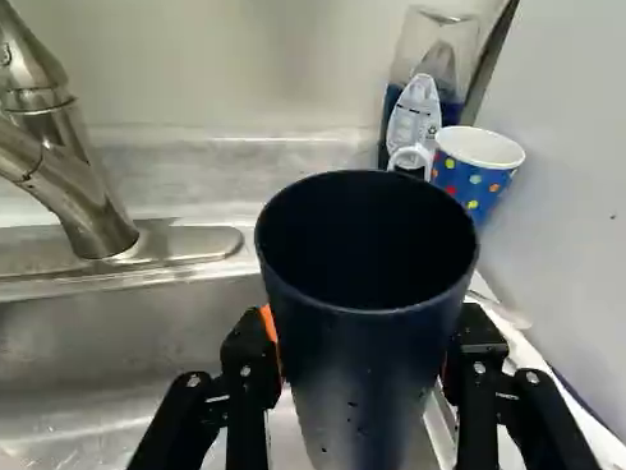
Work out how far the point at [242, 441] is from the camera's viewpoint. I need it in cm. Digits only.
10.1
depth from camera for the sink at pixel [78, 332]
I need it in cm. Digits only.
35.0
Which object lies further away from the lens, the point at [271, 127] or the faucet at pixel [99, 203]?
point at [271, 127]
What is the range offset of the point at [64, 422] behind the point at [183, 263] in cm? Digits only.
5.4
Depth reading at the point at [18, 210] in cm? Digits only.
39.2
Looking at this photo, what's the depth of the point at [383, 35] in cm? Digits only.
33.8
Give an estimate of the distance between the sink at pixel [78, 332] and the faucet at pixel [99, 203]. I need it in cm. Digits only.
14.7
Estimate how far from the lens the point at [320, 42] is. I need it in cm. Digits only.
34.0
